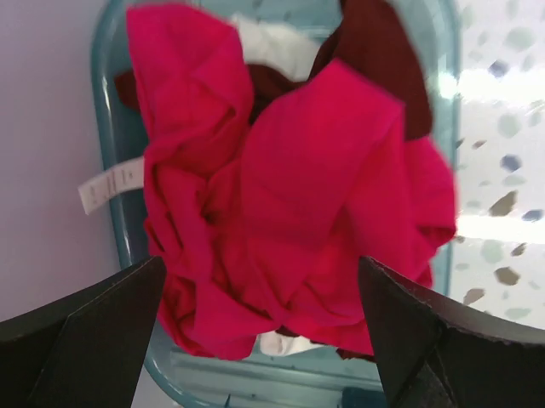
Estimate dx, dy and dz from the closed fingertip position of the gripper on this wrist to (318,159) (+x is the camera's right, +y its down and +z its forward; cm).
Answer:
(3.1, -5.0, 3.4)

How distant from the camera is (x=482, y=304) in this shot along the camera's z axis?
0.308 m

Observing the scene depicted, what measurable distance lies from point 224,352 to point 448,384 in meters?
0.245

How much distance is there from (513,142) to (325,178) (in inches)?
7.73

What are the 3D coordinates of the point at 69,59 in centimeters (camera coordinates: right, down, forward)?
(-13.7, -9.7, 21.5)

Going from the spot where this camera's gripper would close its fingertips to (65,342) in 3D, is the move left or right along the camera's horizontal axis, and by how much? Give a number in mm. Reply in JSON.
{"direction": "left", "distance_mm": 42}

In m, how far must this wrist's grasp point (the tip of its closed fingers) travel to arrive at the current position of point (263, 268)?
0.086

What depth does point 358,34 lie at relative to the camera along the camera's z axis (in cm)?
20.3

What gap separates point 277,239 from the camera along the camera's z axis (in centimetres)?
22.0

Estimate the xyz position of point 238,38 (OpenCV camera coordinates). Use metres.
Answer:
(-0.025, -0.105, 0.205)

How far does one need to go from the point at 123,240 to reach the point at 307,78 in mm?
202

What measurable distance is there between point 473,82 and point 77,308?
1.014ft

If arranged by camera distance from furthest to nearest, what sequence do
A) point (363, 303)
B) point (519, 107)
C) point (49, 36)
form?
point (519, 107) > point (49, 36) > point (363, 303)

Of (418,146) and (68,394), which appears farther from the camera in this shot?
(418,146)

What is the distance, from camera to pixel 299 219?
0.206 m

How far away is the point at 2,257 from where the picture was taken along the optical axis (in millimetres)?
182

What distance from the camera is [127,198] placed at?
26.2cm

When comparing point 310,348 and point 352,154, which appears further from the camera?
point 310,348

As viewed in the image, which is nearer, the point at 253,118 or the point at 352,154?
the point at 352,154

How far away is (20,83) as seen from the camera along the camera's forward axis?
0.184 m

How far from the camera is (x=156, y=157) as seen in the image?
0.210 metres

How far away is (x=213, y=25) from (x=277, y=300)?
18.7 centimetres

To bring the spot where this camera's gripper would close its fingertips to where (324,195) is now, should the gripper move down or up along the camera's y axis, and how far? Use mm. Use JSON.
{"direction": "up", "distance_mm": 31}

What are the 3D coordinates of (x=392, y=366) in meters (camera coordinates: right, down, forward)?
(0.036, 0.051, 0.104)

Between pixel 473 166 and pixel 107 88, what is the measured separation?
301 mm

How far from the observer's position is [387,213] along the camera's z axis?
17.5cm

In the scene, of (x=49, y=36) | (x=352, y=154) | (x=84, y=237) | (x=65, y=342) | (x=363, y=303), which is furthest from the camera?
(x=84, y=237)
